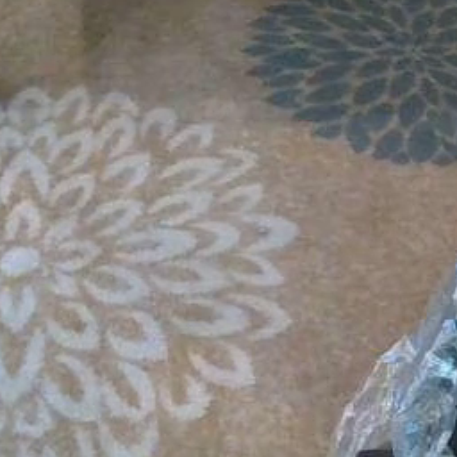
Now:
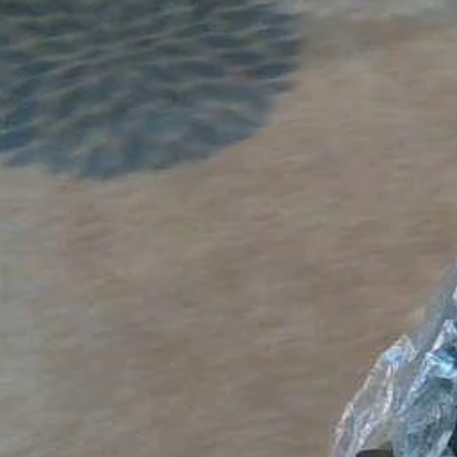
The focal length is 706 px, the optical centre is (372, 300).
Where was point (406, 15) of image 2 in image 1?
out of view
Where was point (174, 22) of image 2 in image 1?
out of view
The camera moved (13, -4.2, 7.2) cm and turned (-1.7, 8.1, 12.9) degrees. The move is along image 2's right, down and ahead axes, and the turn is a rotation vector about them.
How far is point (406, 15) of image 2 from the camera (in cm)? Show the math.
Match in image 1: out of view, so can't triangulate
Estimated depth ≈ 80.9 cm
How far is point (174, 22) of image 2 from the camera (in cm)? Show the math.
Match in image 1: out of view, so can't triangulate
Estimated depth ≈ 76.6 cm
